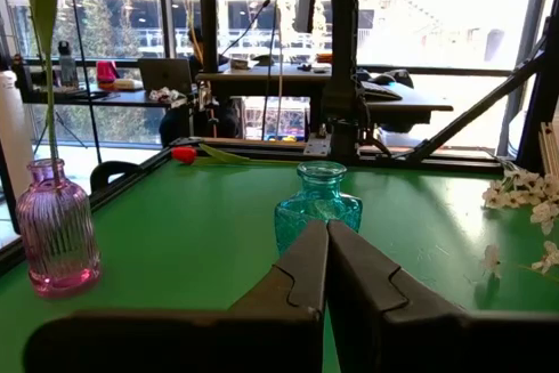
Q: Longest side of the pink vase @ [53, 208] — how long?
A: about 13.2 cm
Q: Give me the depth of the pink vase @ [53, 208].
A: about 34.1 cm
